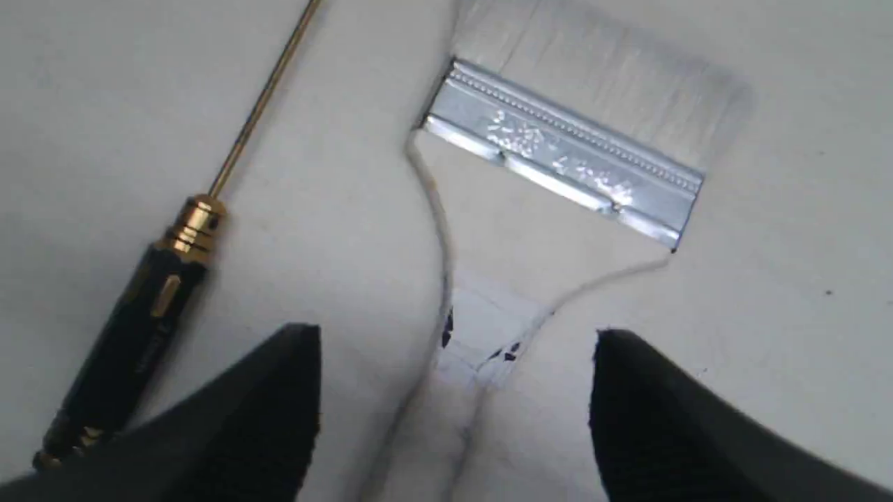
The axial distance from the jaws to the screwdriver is 4.5 cm.
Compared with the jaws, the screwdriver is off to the left.
